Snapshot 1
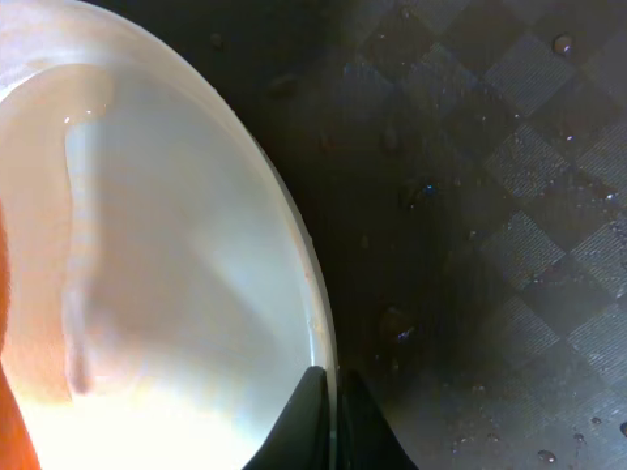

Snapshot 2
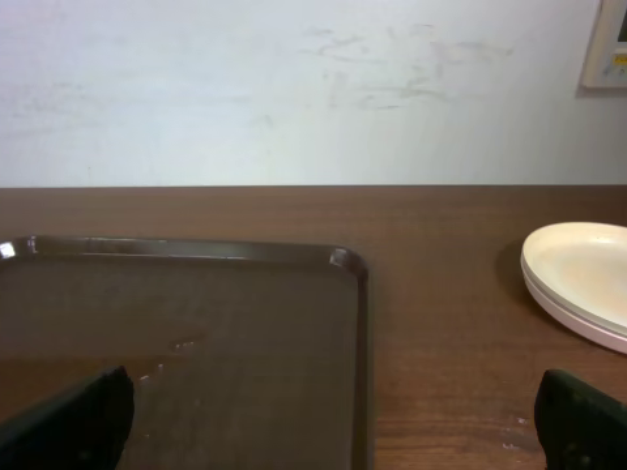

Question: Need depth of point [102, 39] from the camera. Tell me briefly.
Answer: Its depth is about 54.3cm.

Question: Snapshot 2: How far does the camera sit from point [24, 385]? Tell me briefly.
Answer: 31.3cm, roughly.

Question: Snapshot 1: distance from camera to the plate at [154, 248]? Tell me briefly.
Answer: About 12.8cm.

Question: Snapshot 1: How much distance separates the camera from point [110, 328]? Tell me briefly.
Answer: 13.7cm from the camera.

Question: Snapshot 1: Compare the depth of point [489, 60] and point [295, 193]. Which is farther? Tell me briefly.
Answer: The more distant is point [295, 193].

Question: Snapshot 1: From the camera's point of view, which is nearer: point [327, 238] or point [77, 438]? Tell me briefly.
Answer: Point [327, 238], I think.

